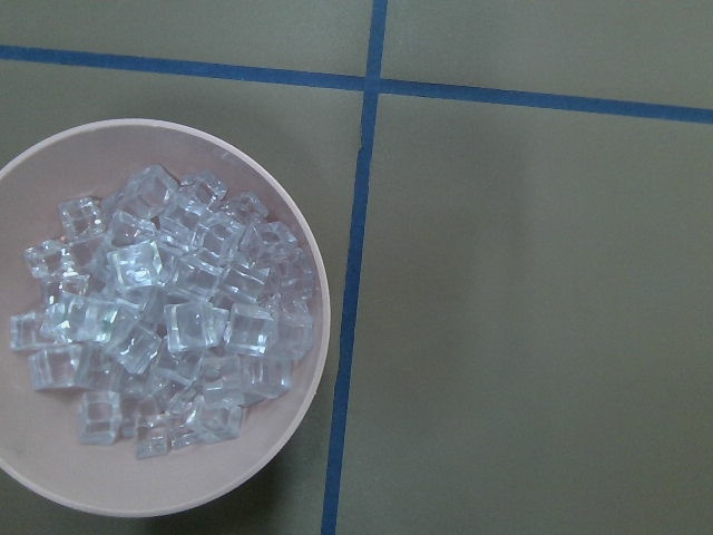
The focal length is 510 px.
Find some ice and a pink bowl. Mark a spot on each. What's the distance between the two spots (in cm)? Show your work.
Ice: pixel (100, 407), depth ≈ 30.7 cm
Pink bowl: pixel (90, 158), depth ≈ 28.5 cm
Offset across the image ≈ 14.4 cm
Depth offset = 30.7 − 28.5 = 2.2 cm
Total distance = √(offset across the image² + depth offset²) = √(14.4² + 2.2²) = 14.6 cm
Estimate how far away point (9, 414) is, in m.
0.282
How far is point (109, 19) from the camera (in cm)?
36.0
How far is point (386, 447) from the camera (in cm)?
35.3
